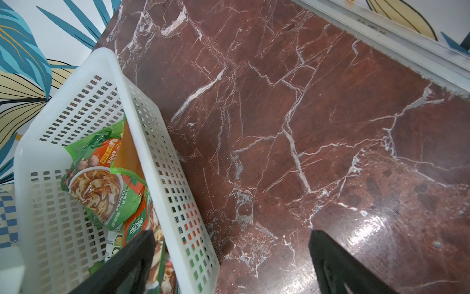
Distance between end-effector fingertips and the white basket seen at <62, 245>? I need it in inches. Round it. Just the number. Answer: 13
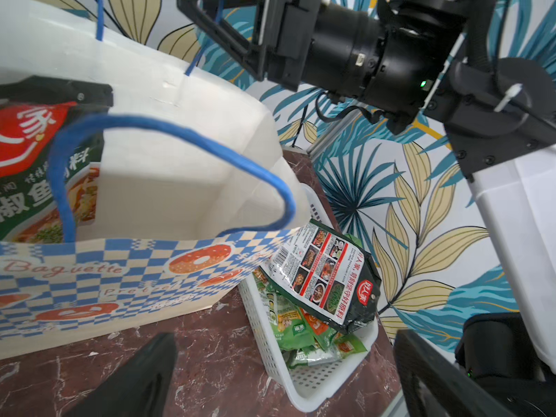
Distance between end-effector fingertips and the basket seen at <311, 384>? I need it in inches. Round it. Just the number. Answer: 13
